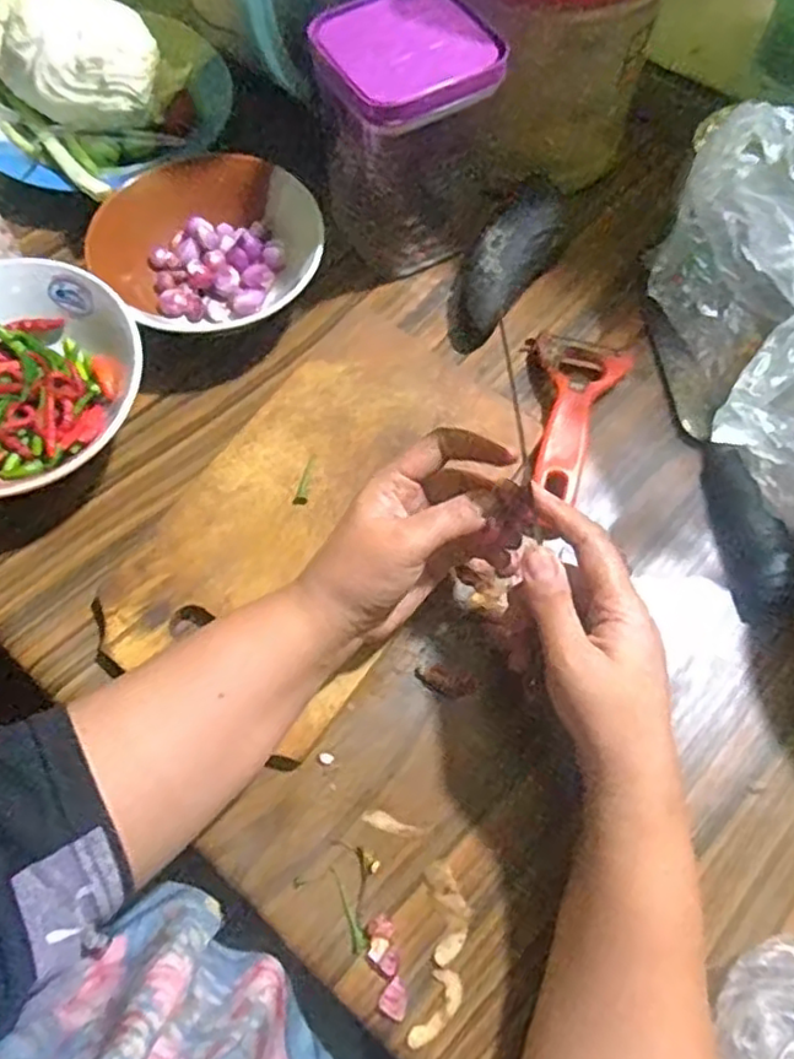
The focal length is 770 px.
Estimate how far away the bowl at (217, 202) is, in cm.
53.6
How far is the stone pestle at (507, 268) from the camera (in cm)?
54.0
